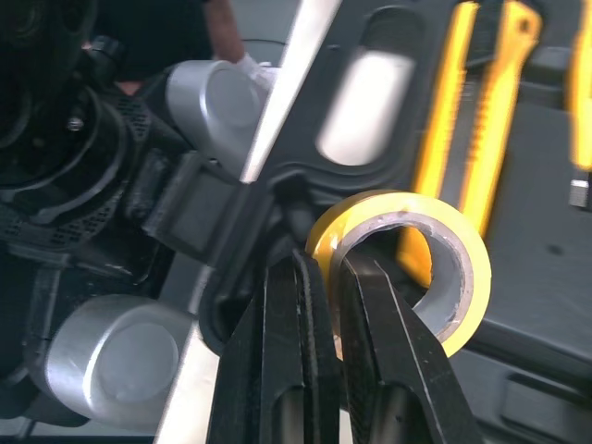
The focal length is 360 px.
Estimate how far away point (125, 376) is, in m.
0.233
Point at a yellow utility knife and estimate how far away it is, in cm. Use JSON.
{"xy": [463, 147], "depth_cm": 13.9}
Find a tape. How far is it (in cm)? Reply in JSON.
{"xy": [453, 307], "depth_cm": 9.4}
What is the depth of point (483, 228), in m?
0.128
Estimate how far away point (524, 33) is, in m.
0.153
